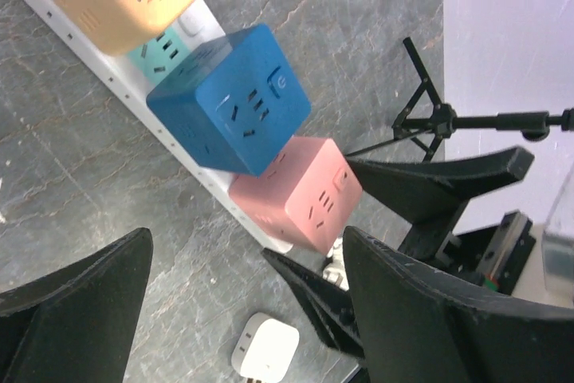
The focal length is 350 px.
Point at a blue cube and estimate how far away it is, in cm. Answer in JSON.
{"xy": [233, 100], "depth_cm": 17.0}
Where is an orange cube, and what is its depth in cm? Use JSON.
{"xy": [122, 16], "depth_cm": 14.3}
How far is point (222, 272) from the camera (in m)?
0.29
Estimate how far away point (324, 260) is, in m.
0.36
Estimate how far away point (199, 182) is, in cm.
26.7
